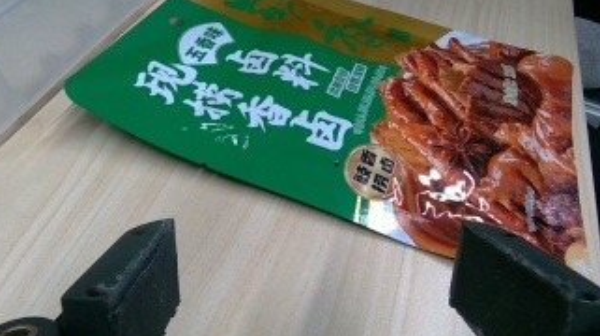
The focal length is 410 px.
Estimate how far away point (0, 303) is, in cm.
14.0
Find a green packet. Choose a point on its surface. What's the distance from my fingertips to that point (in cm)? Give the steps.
Where the fingertips would meet: pixel (315, 247), depth ≈ 11.4 cm
Green packet: pixel (385, 116), depth ≈ 19.0 cm
Forward = object depth - fingertip depth = 19.0 - 11.4 = 7.6 cm
Right of the fingertips ≈ 4.0 cm
Down from the fingertips ≈ -5.6 cm
Total distance = √(forward² + right² + down²) = √(7.6² + 4.0² + (-5.6)²) = 10.3 cm
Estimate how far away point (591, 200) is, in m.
0.189
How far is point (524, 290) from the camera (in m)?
0.076
